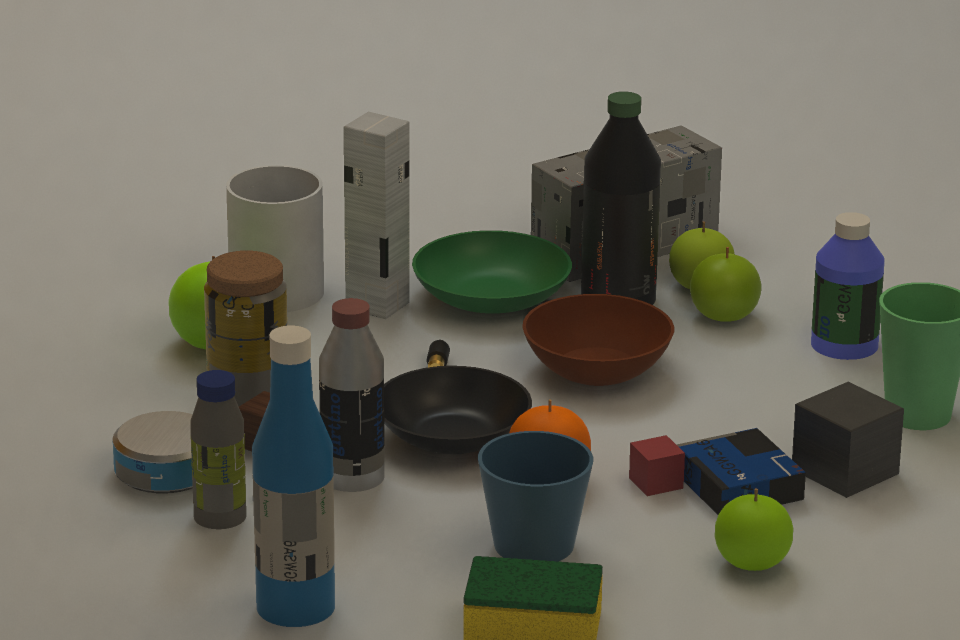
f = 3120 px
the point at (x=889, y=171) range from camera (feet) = 10.3
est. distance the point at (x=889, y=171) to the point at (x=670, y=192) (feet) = 1.0
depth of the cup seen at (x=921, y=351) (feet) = 8.5
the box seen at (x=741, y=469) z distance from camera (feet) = 8.3
